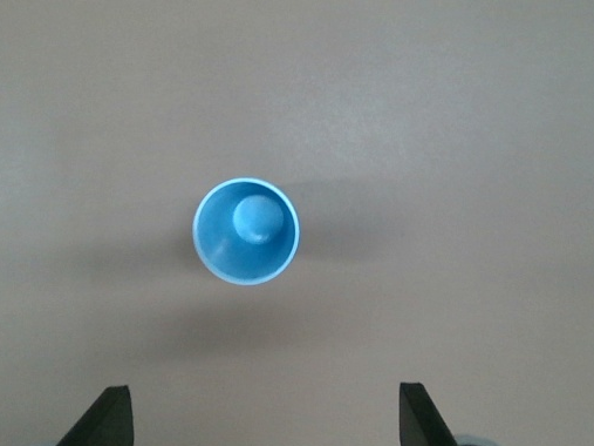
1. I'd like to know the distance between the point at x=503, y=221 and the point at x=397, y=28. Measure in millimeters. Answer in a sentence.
From the point at x=503, y=221 to the point at x=397, y=28 it is 205 mm.
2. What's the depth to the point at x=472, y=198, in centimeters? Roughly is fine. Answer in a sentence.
The estimated depth of the point at x=472, y=198 from the camera is 43 cm.
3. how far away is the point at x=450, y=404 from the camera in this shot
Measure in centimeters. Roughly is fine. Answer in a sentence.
The point at x=450, y=404 sits 45 cm from the camera.
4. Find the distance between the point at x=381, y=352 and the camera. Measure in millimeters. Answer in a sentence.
The range from the camera to the point at x=381, y=352 is 446 mm.
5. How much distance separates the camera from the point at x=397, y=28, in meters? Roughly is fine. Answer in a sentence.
The point at x=397, y=28 has a depth from the camera of 0.41 m.
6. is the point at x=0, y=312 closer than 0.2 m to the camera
no
